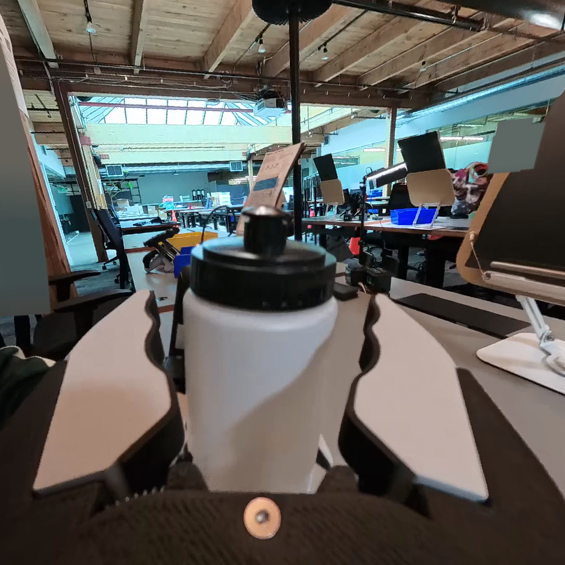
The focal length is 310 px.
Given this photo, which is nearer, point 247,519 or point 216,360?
point 247,519

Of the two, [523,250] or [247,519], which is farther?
[523,250]

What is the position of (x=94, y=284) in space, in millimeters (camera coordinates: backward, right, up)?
(-4308, -2749, -37)

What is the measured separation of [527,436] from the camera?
1.139 feet

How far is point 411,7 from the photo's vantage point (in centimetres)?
428.8

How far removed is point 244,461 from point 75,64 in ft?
21.179

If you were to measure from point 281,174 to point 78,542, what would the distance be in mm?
1485

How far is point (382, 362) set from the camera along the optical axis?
8.9 centimetres

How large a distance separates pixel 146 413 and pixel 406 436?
0.060 meters

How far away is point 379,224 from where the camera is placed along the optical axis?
2.522m

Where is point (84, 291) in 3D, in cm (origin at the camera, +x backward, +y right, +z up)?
(-393.1, -264.5, -13.5)

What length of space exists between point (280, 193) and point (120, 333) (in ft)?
4.445

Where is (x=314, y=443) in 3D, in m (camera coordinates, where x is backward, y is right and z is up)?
(-0.145, 0.016, -0.080)

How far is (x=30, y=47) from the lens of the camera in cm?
471.8

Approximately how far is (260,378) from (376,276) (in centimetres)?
77.1

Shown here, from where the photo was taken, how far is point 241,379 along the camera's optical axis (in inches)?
4.65

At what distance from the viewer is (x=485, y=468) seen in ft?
0.204

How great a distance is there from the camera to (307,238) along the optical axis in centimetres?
497.8

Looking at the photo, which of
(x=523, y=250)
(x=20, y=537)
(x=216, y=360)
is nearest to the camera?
(x=20, y=537)

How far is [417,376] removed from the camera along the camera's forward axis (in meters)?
0.085

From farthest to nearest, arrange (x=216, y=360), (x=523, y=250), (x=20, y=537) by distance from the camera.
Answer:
1. (x=523, y=250)
2. (x=216, y=360)
3. (x=20, y=537)

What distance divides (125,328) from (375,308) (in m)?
0.088

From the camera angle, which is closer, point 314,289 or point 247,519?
point 247,519
